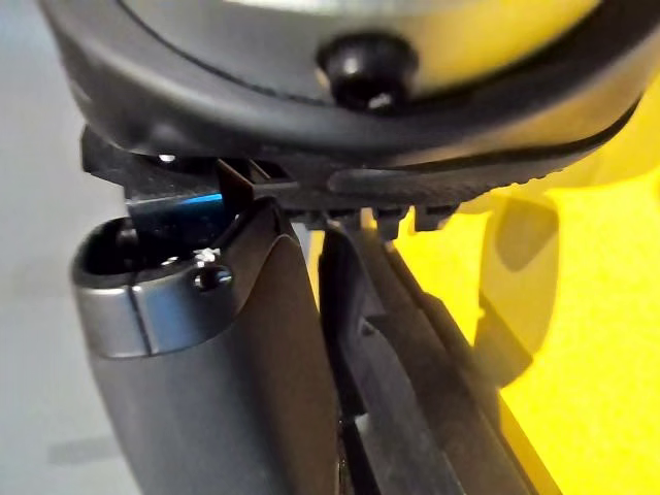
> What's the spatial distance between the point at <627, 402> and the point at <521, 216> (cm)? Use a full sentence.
Taking depth into account, the point at <627, 402> and the point at <521, 216> are 7.3 cm apart.
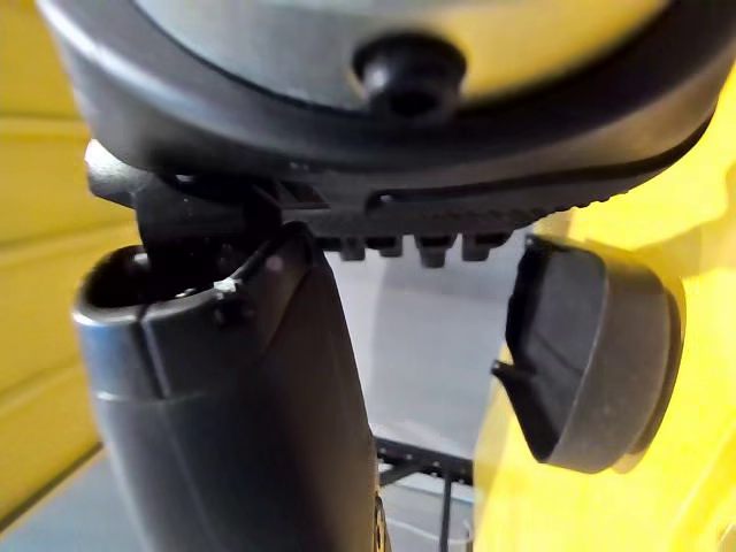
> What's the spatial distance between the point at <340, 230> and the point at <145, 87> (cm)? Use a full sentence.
Taking depth into account, the point at <340, 230> and the point at <145, 87> are 4.8 cm apart.
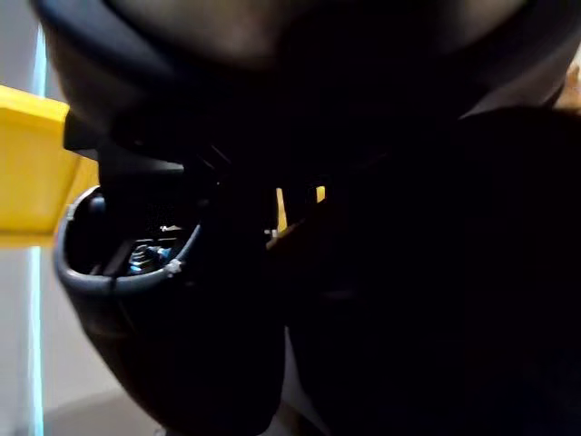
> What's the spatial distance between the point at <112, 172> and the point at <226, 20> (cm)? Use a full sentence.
Taking depth into account, the point at <112, 172> and the point at <226, 20> are 4.4 cm apart.
